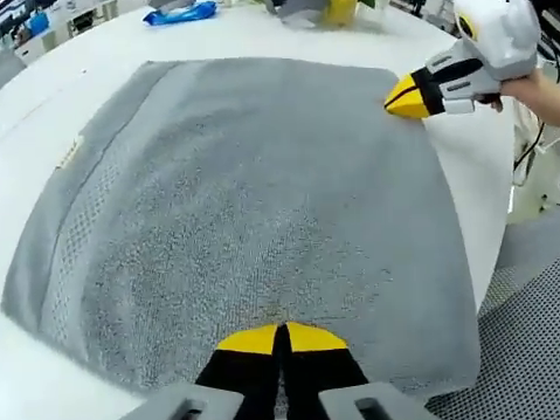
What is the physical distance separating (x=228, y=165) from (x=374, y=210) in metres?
0.107

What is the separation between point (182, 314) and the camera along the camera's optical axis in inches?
4.56

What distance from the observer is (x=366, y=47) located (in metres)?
0.372

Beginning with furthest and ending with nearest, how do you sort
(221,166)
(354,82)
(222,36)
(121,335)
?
(222,36)
(354,82)
(221,166)
(121,335)

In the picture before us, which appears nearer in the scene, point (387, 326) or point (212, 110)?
point (387, 326)

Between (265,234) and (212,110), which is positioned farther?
(212,110)

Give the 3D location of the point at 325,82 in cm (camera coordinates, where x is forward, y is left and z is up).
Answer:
(24.7, -5.0, 14.3)

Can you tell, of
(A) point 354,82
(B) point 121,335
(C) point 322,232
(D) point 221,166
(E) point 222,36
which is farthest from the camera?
(E) point 222,36

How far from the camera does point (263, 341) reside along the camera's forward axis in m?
0.092

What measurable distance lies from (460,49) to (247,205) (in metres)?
0.259

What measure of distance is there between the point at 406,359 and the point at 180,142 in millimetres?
216

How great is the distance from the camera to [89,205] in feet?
0.467

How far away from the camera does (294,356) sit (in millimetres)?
80

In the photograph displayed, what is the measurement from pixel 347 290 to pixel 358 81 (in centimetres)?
24.5

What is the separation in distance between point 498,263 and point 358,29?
0.560m

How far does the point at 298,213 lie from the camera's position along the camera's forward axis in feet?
0.506

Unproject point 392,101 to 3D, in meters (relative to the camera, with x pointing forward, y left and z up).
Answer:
(0.225, -0.118, 0.116)

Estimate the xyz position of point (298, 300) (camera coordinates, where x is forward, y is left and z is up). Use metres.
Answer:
(0.127, -0.010, -0.048)

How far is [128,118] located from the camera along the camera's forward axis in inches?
7.81

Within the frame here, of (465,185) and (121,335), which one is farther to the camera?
(465,185)

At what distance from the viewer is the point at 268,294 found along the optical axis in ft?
0.419

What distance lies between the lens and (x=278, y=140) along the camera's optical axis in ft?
0.618

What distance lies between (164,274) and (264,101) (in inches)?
6.77
